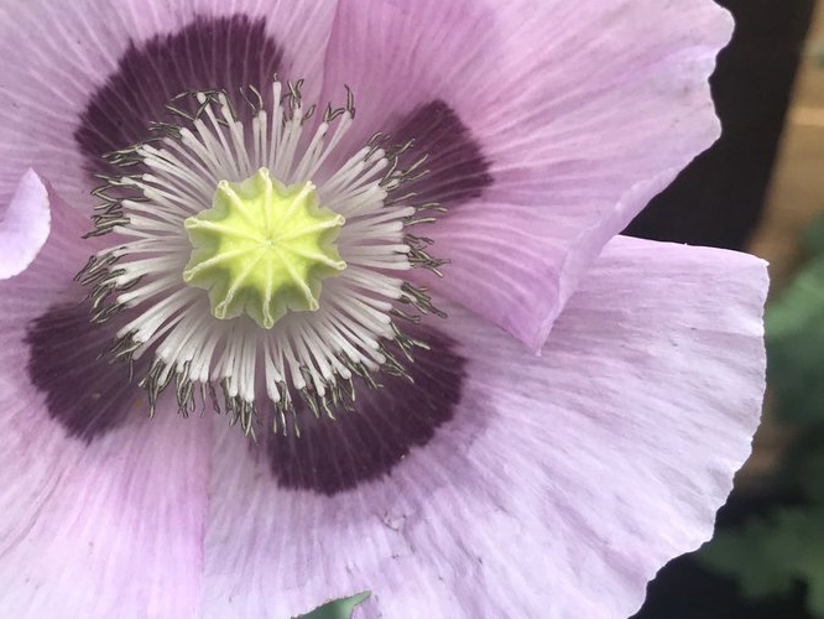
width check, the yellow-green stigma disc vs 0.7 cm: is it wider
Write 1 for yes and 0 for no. 1
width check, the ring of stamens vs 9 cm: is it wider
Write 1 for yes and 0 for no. 0
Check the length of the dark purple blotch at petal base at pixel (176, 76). 2.3 cm
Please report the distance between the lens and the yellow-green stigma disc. 19.9 cm
